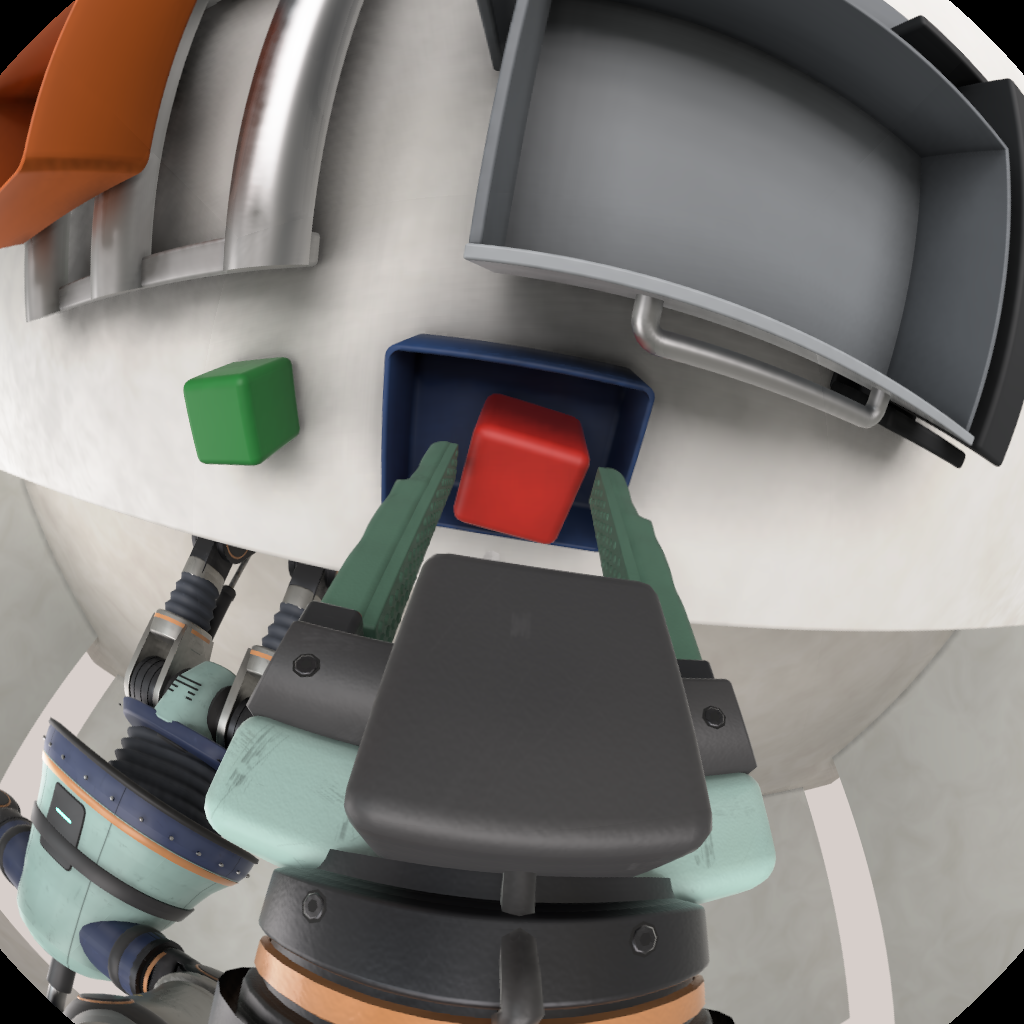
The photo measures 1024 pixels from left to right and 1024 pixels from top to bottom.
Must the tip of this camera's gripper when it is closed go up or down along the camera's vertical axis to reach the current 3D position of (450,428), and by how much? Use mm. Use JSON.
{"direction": "up", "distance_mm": 30}

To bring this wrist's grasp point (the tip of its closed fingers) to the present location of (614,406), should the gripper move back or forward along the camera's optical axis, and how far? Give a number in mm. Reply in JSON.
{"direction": "forward", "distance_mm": 42}

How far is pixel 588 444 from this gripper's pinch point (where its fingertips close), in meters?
0.07

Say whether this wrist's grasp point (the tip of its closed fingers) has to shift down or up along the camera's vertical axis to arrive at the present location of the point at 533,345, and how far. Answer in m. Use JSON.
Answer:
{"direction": "up", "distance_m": 0.070}

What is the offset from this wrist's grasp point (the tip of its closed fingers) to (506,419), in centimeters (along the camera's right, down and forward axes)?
(-0.8, -2.4, 0.6)

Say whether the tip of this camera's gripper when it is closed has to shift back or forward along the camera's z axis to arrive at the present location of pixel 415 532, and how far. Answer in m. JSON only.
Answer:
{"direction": "back", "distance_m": 0.060}

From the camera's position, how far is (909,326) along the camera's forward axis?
0.14 metres

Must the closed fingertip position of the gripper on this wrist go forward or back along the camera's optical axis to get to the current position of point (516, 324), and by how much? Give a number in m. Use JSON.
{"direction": "forward", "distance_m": 0.026}

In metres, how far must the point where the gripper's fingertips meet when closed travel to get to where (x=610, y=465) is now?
0.07

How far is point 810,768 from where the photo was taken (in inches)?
91.00

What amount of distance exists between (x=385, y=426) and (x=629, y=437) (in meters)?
0.12

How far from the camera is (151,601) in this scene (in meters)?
1.64

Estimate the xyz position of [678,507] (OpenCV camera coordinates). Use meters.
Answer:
(0.105, -0.003, 0.242)

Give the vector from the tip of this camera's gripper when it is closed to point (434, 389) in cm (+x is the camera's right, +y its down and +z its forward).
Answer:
(-4.8, -5.0, 4.3)

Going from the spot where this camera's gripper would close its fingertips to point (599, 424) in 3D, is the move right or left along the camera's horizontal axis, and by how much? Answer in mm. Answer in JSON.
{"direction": "right", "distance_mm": 42}

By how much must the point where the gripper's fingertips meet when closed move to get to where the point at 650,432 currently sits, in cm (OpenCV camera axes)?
(7.3, -2.9, 5.1)

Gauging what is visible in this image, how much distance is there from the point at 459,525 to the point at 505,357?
3.45 inches

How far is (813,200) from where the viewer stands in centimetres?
12.1

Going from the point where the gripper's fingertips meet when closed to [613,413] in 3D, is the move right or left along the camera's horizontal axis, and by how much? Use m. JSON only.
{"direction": "right", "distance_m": 0.050}
